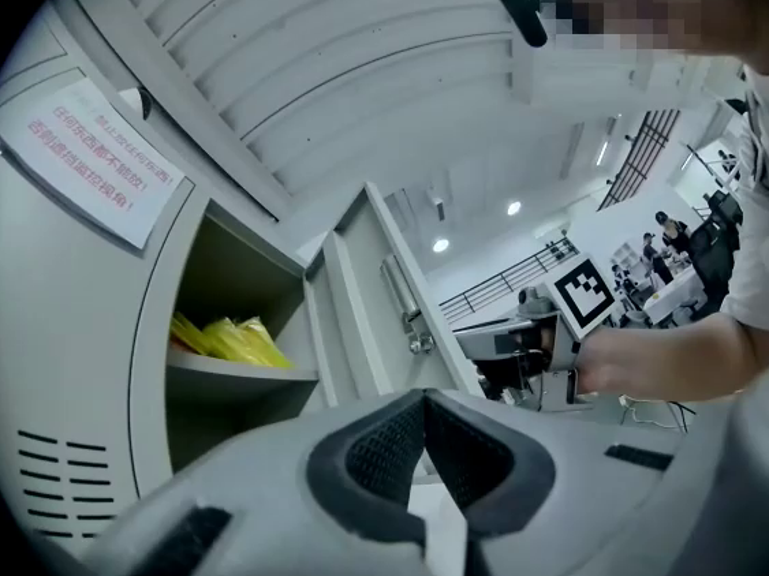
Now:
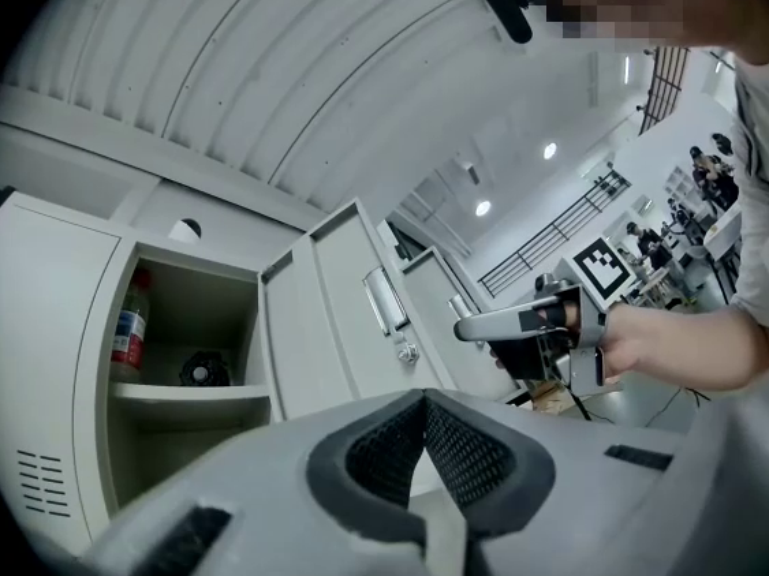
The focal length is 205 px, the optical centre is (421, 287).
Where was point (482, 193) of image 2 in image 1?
[444, 231]
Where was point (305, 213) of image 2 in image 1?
[268, 185]
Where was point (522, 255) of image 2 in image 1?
[467, 298]
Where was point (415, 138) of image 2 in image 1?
[404, 147]
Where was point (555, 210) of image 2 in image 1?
[505, 263]
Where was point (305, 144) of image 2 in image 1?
[295, 112]
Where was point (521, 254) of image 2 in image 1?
[466, 296]
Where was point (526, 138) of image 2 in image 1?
[496, 191]
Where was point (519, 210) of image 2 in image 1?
[473, 255]
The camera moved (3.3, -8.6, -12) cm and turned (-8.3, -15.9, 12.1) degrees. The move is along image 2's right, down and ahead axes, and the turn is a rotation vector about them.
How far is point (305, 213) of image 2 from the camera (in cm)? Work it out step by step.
Same point in image 1: (268, 185)
Lens distortion: too large to triangulate
Depth by eye ≈ 122.9 cm
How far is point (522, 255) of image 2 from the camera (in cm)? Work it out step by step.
Same point in image 1: (467, 298)
Lens distortion: small
Without the rotation = (467, 298) rotated by (8.3, 15.9, -12.1) degrees = (531, 250)
Parallax in x = 531 - 522 = 9 px, too small to triangulate
Depth by eye ≈ 587.9 cm
